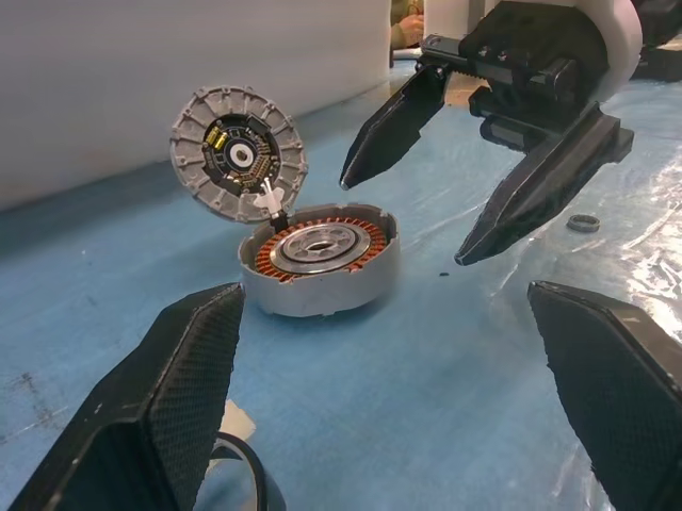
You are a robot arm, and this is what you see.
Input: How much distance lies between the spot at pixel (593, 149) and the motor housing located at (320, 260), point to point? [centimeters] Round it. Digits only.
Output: 14
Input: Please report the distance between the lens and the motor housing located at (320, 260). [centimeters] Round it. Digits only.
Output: 23
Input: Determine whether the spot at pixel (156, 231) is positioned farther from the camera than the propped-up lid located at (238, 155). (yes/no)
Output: Yes.
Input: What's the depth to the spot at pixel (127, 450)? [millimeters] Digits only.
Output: 59
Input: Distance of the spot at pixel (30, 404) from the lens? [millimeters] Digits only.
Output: 208
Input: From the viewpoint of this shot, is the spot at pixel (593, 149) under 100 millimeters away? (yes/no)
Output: No.
